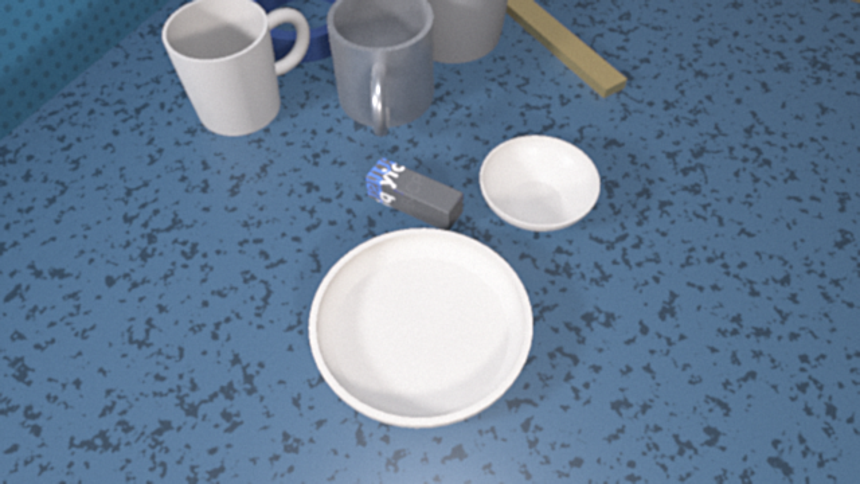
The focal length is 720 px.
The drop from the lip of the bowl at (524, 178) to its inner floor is 24 mm.
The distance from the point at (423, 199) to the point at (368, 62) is 107 mm.
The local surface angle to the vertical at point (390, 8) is 0°.
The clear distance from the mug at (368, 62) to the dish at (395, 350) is 80 mm.
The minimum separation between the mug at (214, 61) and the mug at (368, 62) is 25 mm.
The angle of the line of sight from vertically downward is 36°.
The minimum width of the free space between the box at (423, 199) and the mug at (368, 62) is 17 mm.
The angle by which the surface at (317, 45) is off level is 90°.
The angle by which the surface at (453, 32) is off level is 85°.
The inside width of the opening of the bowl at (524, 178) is 79 mm.
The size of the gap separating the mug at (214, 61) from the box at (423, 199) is 106 mm.
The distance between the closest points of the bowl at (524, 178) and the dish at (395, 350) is 25 mm.
